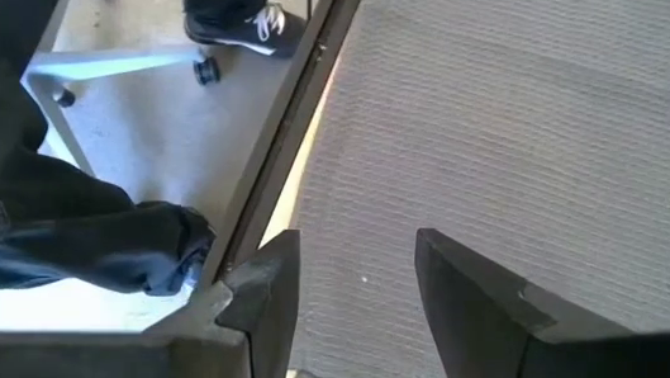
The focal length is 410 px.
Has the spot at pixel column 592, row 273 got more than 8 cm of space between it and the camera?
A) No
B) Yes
B
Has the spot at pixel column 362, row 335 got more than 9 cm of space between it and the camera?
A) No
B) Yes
B
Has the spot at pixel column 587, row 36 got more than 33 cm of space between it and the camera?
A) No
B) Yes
A
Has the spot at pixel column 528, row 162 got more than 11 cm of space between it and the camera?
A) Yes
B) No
A
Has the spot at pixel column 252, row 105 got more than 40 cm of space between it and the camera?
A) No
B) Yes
B
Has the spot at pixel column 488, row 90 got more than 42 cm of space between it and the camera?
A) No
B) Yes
A
